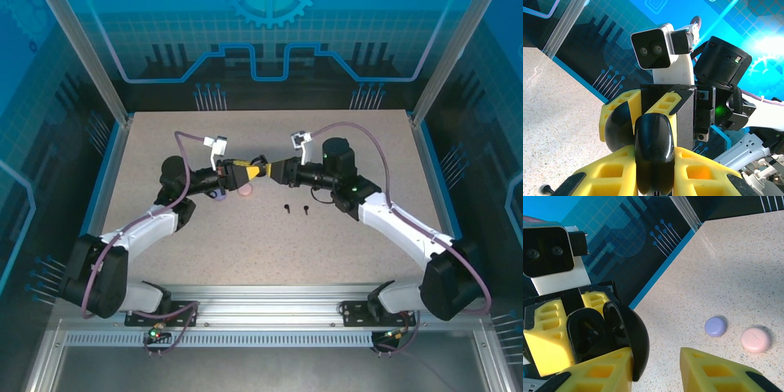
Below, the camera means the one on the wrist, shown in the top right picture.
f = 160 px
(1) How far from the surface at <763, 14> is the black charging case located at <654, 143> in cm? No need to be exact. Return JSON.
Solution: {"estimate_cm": 77}
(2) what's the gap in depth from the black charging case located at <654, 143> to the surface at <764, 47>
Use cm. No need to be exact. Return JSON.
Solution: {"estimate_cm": 57}
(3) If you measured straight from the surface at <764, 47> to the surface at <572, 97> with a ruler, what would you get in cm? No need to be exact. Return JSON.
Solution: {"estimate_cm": 79}
